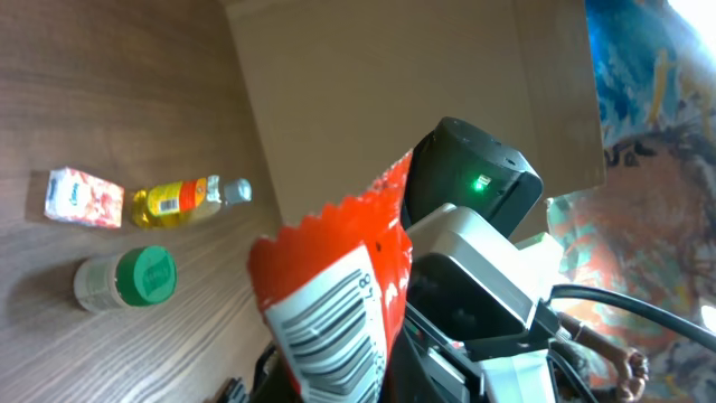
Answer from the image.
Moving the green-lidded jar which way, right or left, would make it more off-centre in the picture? Left
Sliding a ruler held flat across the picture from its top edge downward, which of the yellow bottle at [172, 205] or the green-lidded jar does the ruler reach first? The yellow bottle
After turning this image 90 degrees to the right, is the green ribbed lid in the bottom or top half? Top
